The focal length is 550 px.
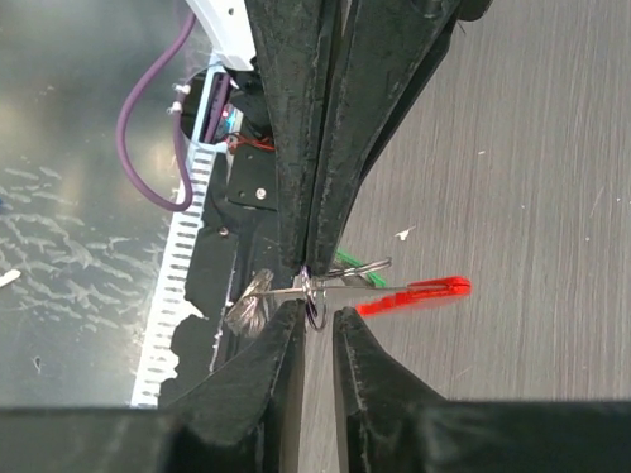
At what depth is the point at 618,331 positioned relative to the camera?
52.7 centimetres

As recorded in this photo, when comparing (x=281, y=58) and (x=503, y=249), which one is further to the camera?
(x=503, y=249)

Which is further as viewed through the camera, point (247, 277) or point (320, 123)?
point (247, 277)

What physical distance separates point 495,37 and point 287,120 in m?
0.549

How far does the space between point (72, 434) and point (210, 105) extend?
22.17 inches

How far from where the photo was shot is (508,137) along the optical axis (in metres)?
0.568

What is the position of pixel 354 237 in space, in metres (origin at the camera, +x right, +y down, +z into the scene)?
(0.039, 0.001, 0.544)

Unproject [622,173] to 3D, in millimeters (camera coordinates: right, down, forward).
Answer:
(321, -65, 561)

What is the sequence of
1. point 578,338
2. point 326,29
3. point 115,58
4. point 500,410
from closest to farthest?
point 500,410 → point 326,29 → point 578,338 → point 115,58

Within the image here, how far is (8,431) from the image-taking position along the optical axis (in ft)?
0.111

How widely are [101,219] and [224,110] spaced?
0.164 m

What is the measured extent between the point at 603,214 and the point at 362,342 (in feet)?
1.722

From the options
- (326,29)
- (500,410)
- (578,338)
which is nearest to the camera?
(500,410)

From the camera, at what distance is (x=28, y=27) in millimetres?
585

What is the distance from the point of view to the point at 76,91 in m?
0.570

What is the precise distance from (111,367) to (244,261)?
158 mm

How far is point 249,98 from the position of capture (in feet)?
1.517

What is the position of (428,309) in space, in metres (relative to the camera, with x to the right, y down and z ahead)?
(0.110, 0.071, 0.530)

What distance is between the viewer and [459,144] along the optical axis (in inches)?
22.26

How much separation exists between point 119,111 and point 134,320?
215mm

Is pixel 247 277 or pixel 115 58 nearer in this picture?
pixel 247 277

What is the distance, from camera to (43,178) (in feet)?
1.802

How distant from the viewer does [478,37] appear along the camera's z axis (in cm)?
59.2
